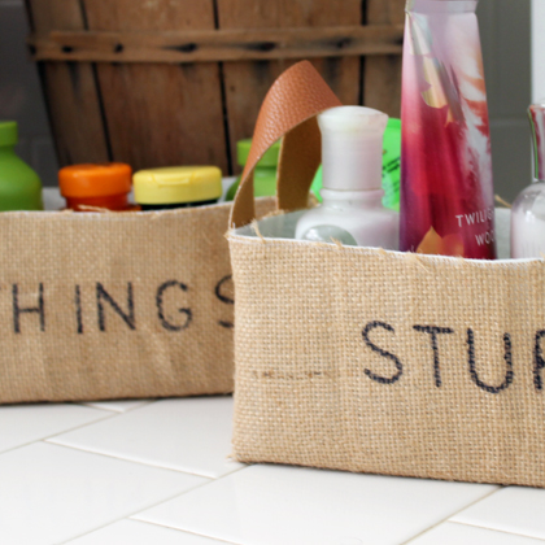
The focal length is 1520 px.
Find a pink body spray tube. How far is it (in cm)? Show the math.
Pixel: (445, 133)
Opposite edges: (440, 0), (450, 254)
Apparent size = √((450 − 440)² + (254 − 0)²) = 254 px
Actual size ≈ 14.1 cm
Distance = focal length × actual size ÷ apparent size = 1520 × 14.1 ÷ 254 = 84.4 cm
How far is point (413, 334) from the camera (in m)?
0.807
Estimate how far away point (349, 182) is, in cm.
85.4
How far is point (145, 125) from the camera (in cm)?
115.1
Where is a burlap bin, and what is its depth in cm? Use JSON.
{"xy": [540, 347], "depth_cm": 79.0}
